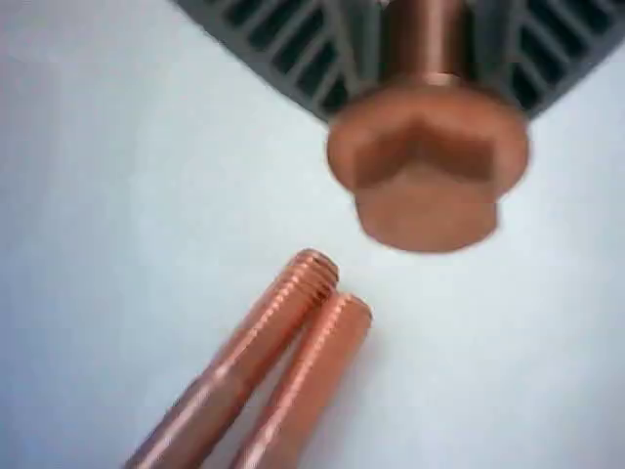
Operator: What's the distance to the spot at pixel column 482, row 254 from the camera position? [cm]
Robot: 19.7 cm
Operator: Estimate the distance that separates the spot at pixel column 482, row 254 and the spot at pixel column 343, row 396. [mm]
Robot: 104 mm
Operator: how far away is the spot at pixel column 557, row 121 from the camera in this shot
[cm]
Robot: 17.2 cm
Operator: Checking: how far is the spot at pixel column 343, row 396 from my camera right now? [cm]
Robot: 23.5 cm
